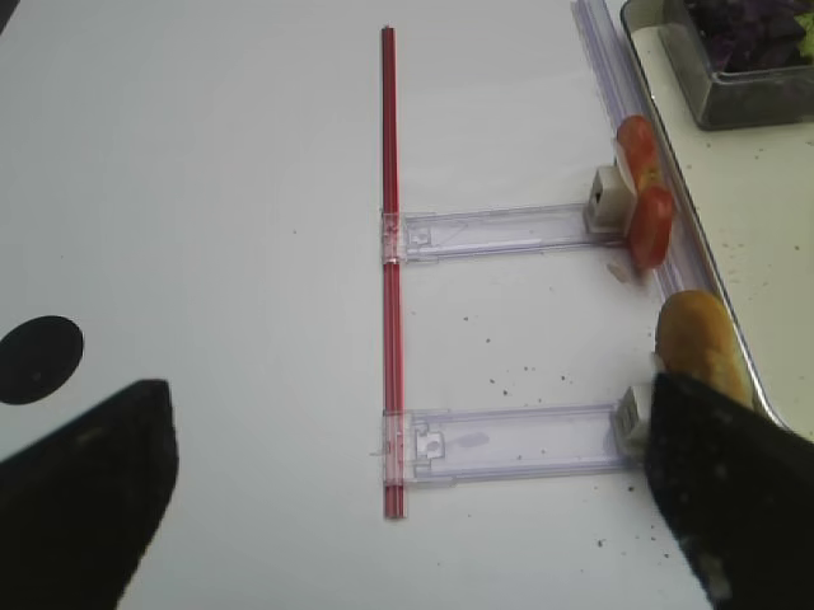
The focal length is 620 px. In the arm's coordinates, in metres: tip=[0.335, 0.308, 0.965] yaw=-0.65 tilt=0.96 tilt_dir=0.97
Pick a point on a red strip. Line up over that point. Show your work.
Red strip: pixel (394, 371)
Where the gripper would land: (435, 579)
Offset right in the image ≈ -0.019 m
Offset up in the image ≈ 0.107 m
Image right, in the arm's axes = (cos(yaw), sin(yaw)) = (cos(-0.65), sin(-0.65)) = (0.796, -0.605)
Image up, in the arm's axes = (-sin(yaw), cos(yaw)) = (0.605, 0.796)
Move = offset right · image right + offset up · image up = -0.019 · (0.796, -0.605) + 0.107 · (0.605, 0.796) = (0.050, 0.097) m
Goal = tip + move = (0.335, 0.308) + (0.050, 0.097) = (0.385, 0.405) m
Length of the move = √(0.050² + 0.097²) = 0.109 m
Lined up before the move (within 0.02 m)? 0.109 ≥ 0.02, so no
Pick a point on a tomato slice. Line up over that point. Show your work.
Tomato slice: pixel (651, 223)
Where the gripper would land: (435, 579)
Offset right in the image ≈ 0.123 m
Offset up in the image ≈ 0.165 m
Image right, in the arm's axes = (cos(yaw), sin(yaw)) = (cos(-0.65), sin(-0.65)) = (0.796, -0.605)
Image up, in the arm's axes = (-sin(yaw), cos(yaw)) = (0.605, 0.796)
Move = offset right · image right + offset up · image up = 0.123 · (0.796, -0.605) + 0.165 · (0.605, 0.796) = (0.198, 0.057) m
Goal = tip + move = (0.335, 0.308) + (0.198, 0.057) = (0.533, 0.365) m
Length of the move = √(0.198² + 0.057²) = 0.206 m
Lined up before the move (within 0.02 m)? 0.206 ≥ 0.02, so no
